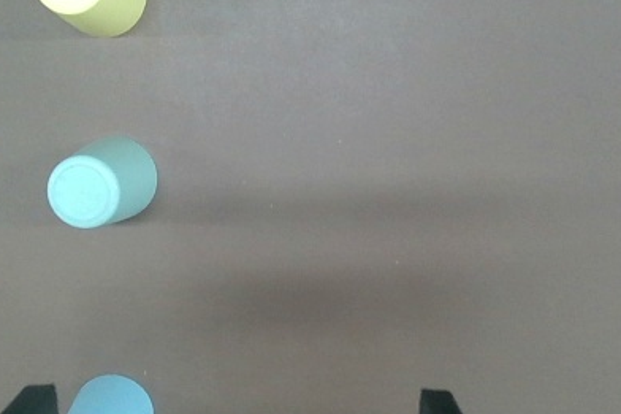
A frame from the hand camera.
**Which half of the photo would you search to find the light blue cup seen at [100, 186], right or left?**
Left.

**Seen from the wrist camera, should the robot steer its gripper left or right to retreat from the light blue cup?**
Right.

